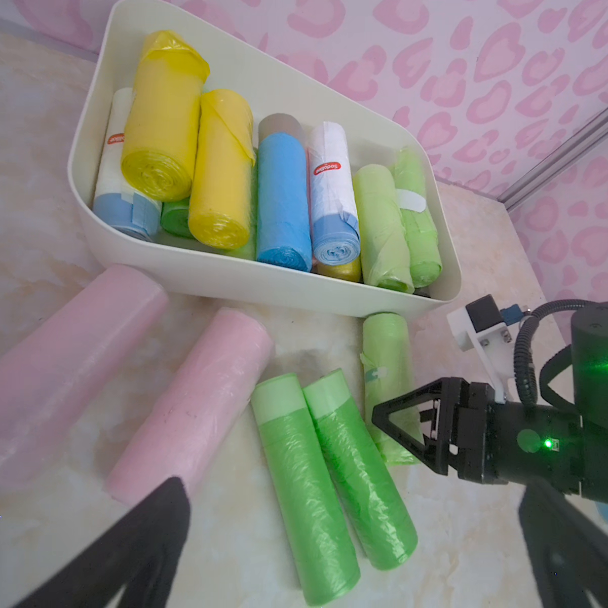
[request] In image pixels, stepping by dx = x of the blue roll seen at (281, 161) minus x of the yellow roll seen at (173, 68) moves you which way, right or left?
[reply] Right.
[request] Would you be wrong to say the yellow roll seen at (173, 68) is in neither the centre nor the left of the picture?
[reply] Yes.
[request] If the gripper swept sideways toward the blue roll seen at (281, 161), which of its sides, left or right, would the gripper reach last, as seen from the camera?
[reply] Left.
